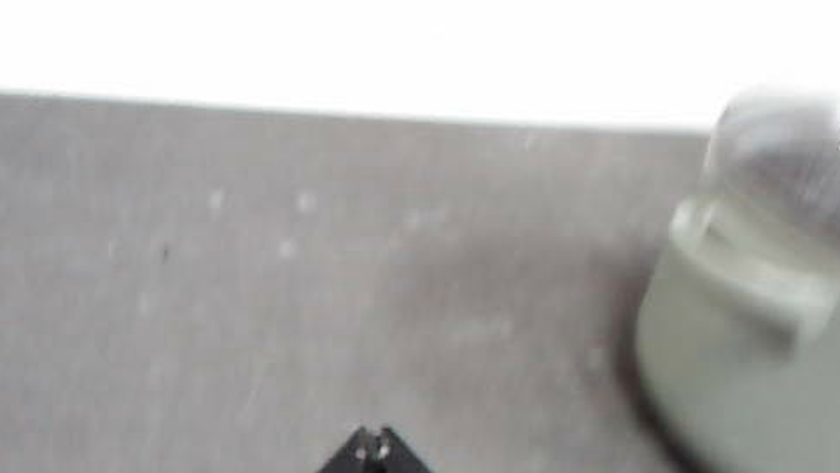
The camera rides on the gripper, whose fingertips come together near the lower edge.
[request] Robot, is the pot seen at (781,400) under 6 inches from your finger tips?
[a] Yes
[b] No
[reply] b
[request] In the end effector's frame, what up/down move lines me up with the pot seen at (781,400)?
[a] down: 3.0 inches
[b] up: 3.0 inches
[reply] a
